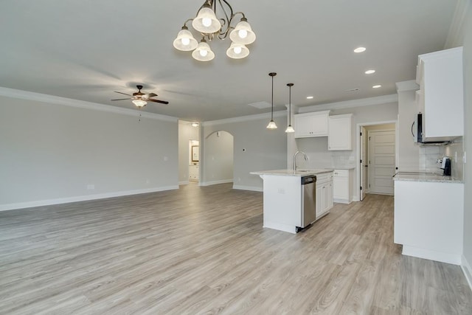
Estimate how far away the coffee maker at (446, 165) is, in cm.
324.2
